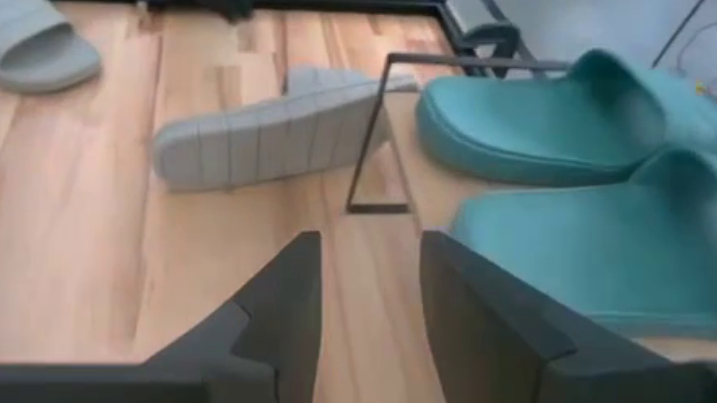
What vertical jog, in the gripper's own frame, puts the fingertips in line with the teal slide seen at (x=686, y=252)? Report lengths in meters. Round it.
0.10 m down

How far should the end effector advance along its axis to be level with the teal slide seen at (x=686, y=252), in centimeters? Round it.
17 cm

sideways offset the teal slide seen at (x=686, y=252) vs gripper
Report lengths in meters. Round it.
0.20 m right

